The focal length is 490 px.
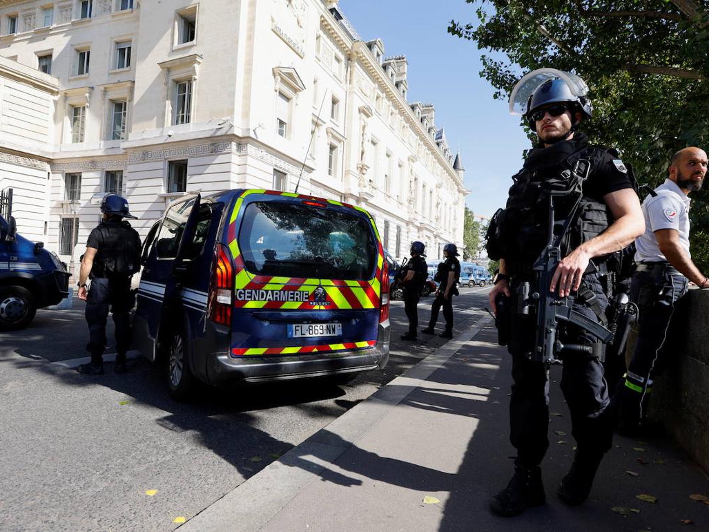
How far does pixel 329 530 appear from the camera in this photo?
2.06 metres

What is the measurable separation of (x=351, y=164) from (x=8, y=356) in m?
26.7

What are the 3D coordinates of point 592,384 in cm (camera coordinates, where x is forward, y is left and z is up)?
(211, -103, -51)

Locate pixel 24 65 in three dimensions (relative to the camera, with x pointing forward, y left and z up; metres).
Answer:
(23.89, 16.09, 9.75)

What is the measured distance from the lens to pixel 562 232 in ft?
6.98

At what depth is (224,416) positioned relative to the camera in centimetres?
381

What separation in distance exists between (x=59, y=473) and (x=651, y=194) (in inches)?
148

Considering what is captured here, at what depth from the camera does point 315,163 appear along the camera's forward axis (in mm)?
26151

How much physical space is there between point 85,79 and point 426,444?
2815 cm

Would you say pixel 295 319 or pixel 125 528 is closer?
pixel 125 528

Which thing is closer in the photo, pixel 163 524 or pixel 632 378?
pixel 163 524

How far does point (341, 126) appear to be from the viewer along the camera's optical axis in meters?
30.4

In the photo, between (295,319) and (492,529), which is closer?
(492,529)

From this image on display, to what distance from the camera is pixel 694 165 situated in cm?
309

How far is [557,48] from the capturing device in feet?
31.3

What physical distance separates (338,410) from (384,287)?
3.81 ft

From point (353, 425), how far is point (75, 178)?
88.3 feet

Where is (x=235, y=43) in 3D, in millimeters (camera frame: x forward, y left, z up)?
(20572, 5025, 9342)

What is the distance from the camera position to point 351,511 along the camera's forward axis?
2219 mm

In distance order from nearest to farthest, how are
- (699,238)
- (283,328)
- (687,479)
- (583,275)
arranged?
1. (583,275)
2. (687,479)
3. (283,328)
4. (699,238)

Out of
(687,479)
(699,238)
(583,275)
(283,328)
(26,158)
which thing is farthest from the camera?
(26,158)

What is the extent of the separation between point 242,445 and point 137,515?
0.99 meters

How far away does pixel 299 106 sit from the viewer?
24.5 m
